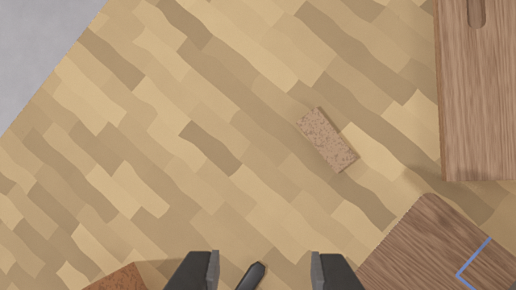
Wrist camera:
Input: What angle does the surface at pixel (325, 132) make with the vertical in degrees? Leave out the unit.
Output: 90
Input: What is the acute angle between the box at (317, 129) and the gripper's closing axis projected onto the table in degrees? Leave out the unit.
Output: 51
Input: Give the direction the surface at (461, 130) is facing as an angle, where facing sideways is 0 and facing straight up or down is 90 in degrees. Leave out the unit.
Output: 90
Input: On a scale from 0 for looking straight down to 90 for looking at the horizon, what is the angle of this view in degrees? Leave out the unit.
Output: 9
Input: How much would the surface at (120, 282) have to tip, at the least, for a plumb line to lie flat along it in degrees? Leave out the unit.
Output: 0
